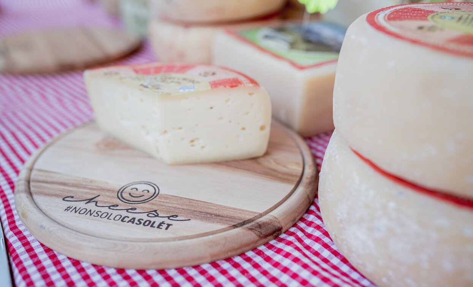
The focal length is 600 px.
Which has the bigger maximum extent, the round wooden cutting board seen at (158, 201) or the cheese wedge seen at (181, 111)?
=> the round wooden cutting board
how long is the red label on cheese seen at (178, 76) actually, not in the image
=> ~148mm
